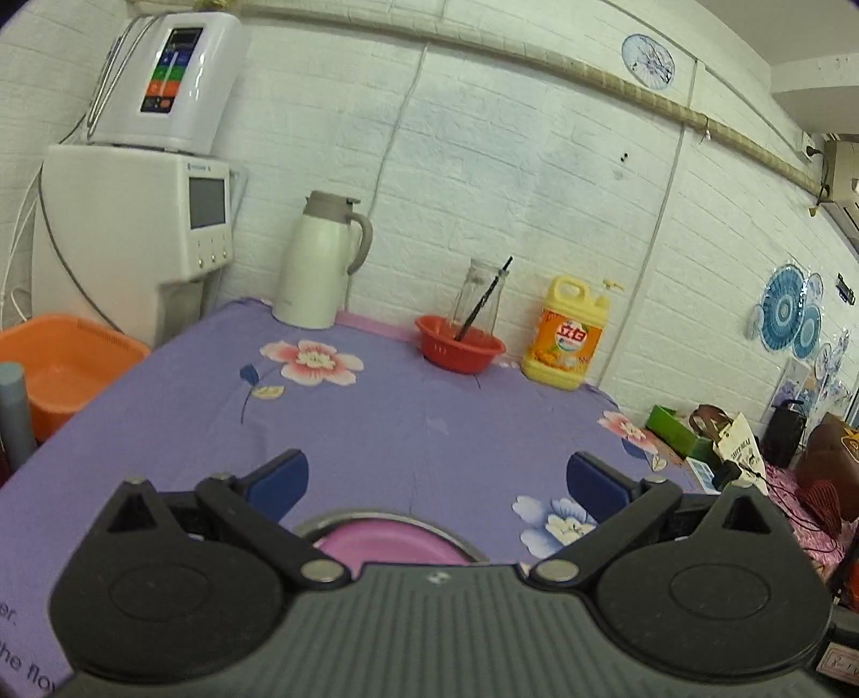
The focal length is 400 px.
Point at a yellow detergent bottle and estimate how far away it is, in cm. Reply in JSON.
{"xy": [570, 323], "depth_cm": 79.4}
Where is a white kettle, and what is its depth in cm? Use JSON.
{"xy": [317, 267], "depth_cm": 67.7}
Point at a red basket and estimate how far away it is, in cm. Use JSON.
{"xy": [470, 355], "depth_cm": 71.2}
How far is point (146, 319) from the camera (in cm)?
56.8
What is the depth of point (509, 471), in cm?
46.7
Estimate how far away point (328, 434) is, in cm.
42.1
